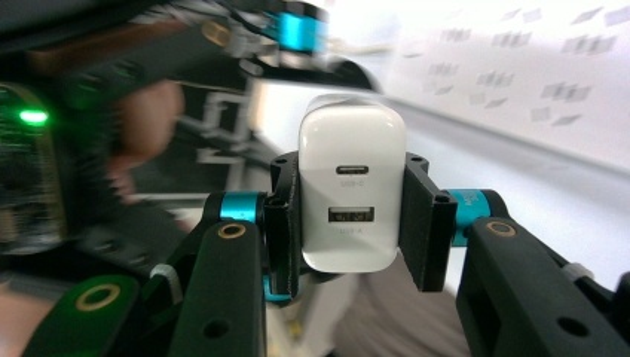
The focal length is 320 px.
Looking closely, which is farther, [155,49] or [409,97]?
[409,97]

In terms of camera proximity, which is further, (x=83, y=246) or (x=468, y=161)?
(x=468, y=161)

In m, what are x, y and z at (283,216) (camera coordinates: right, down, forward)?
(-0.008, 0.010, 0.084)

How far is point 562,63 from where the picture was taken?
0.585 feet

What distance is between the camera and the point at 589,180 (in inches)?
7.52

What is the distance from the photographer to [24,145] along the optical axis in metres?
0.096

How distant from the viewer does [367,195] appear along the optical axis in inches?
4.24

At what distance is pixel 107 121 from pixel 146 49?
0.028 m

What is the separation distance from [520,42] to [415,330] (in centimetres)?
38.9

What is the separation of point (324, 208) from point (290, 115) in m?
0.388

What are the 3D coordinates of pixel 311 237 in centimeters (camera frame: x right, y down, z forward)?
(-0.1, 2.1, 11.4)

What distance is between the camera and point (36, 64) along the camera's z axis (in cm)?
9.5

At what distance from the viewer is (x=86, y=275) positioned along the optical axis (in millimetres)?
117

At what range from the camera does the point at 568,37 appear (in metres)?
0.176

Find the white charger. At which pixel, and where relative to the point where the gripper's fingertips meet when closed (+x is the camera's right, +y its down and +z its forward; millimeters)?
(352,195), offset (4, -3, -5)

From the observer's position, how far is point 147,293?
0.066 m

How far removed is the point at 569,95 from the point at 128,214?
0.738 ft
